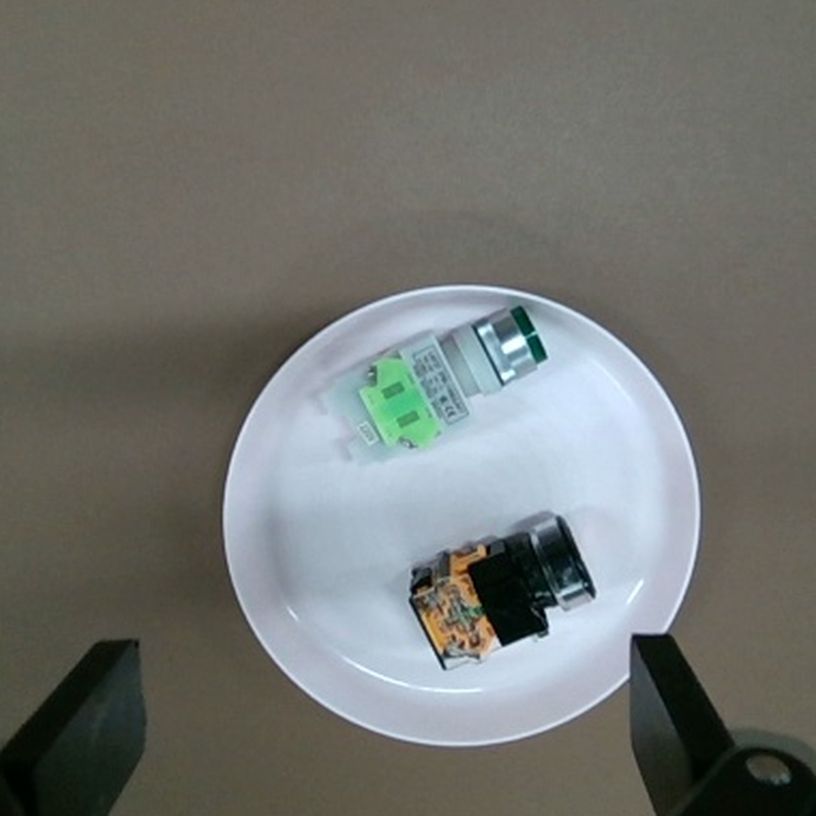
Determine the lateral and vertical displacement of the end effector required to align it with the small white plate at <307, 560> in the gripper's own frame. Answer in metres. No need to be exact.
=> 0.04 metres to the left and 0.05 metres down
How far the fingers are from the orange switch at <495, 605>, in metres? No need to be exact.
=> 0.15 metres
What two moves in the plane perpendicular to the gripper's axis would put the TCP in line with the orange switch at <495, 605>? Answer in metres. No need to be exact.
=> 0.03 metres to the right and 0.05 metres down
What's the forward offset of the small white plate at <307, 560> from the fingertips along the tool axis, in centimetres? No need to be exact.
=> 17 centimetres
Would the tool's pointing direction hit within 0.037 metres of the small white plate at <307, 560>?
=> no
